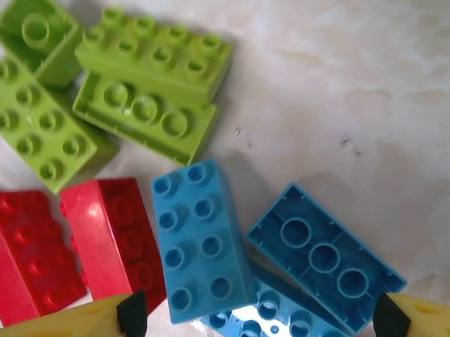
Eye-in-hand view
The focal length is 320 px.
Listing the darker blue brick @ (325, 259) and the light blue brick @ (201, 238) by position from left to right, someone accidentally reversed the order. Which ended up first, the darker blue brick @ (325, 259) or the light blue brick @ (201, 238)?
the darker blue brick

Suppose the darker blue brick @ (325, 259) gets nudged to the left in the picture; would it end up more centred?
yes

